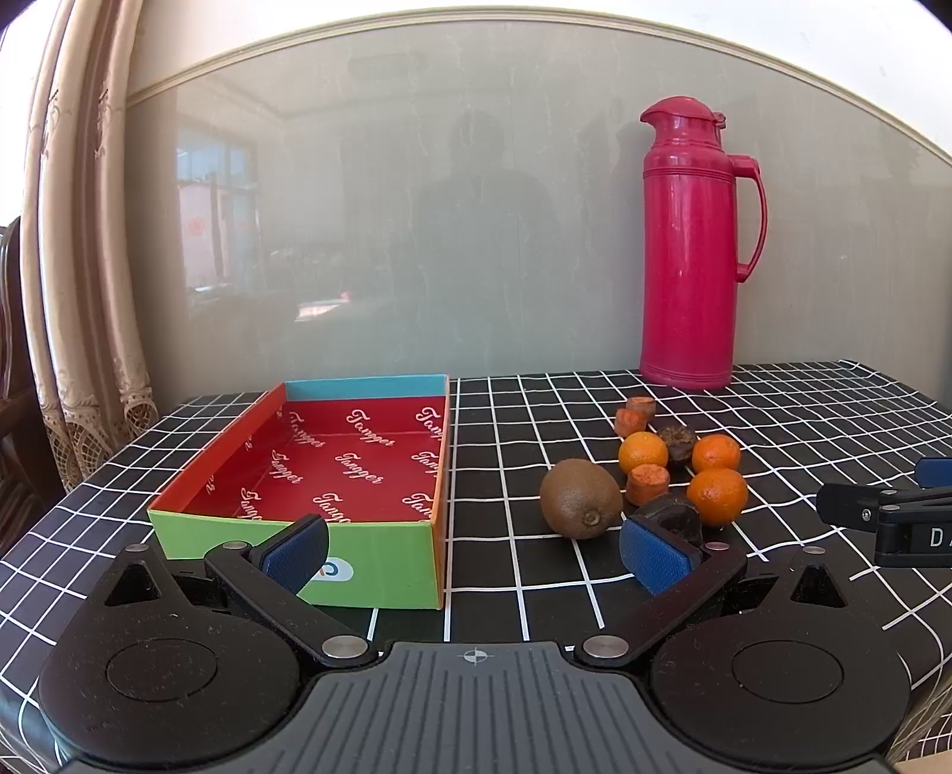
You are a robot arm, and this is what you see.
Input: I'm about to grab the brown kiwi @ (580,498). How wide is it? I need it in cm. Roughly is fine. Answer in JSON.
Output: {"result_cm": 5}
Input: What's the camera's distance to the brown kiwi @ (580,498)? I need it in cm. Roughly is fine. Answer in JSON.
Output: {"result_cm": 25}
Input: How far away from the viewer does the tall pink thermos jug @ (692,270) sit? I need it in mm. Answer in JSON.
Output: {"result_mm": 475}
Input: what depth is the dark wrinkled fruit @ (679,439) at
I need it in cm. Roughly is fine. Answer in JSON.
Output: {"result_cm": 34}
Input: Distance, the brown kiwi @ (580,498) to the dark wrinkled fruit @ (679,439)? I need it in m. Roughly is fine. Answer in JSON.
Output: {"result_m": 0.14}
